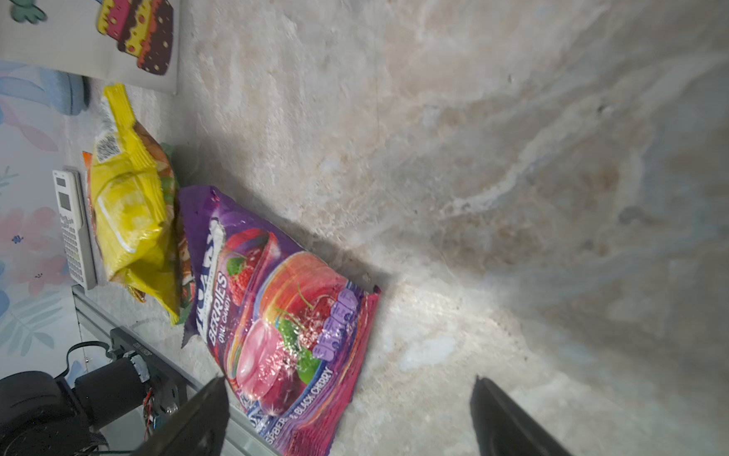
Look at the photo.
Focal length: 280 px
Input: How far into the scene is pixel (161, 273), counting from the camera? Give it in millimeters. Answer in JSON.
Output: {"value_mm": 208}
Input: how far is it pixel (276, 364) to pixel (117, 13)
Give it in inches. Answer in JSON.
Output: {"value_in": 9.1}
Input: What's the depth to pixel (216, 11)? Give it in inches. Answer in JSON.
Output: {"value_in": 7.8}
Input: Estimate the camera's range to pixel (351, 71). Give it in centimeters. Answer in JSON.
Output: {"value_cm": 15.0}
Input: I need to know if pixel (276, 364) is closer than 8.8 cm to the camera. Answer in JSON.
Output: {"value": false}
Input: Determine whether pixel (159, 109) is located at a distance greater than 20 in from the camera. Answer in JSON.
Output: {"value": false}
